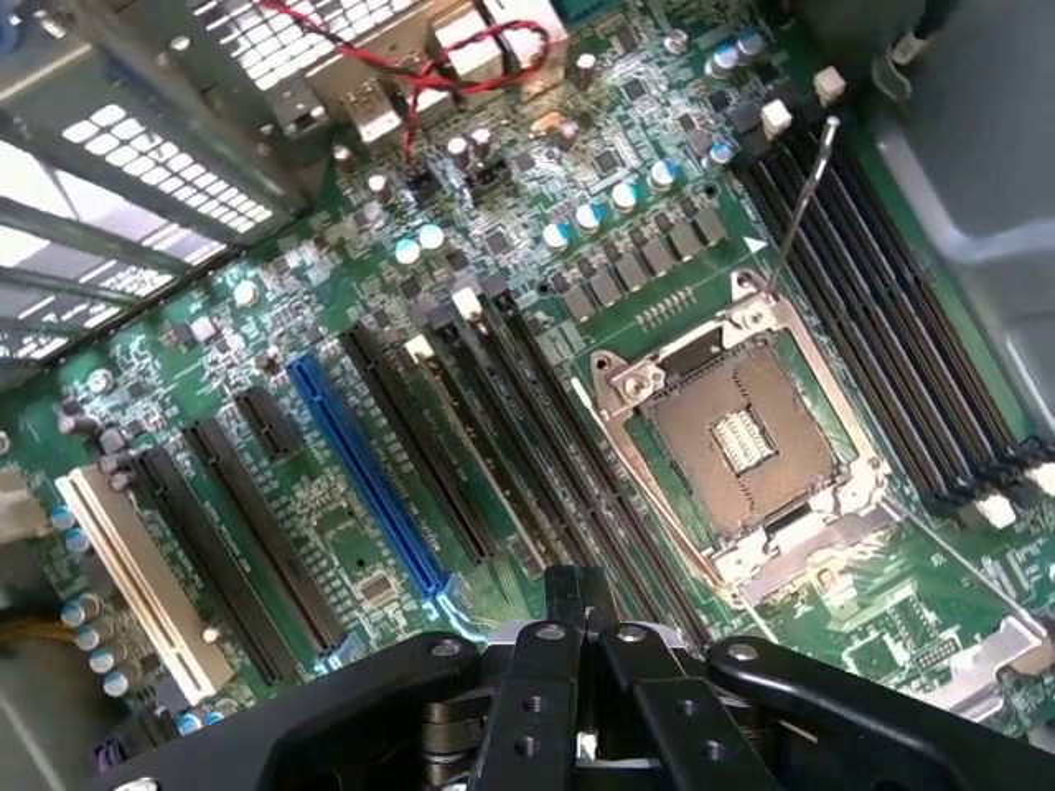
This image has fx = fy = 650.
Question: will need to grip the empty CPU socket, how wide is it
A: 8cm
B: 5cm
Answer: B

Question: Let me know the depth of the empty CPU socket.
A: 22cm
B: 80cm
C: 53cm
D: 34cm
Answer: A

